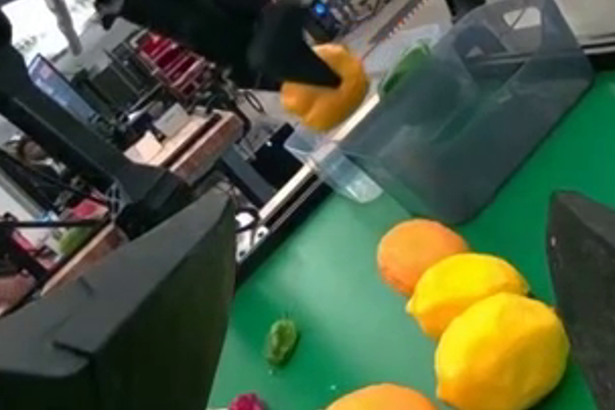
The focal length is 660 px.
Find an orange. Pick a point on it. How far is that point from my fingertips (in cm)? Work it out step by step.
Where the fingertips would meet: at (393, 224), depth ≈ 10.9 cm
Orange: at (421, 242), depth ≈ 44.5 cm
Forward = object depth - fingertip depth = 44.5 - 10.9 = 33.6 cm
Right of the fingertips ≈ 5.1 cm
Down from the fingertips ≈ 6.9 cm
Straight-line distance = sqrt(forward^2 + right^2 + down^2) = sqrt(33.6^2 + 5.1^2 + 6.9^2) = 34.7 cm
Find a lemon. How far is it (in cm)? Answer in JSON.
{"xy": [502, 350], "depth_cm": 31.2}
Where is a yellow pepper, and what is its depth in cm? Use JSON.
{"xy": [321, 104], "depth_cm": 64.0}
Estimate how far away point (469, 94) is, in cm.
61.6
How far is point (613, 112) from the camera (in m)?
0.489
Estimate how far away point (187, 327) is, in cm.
8.1
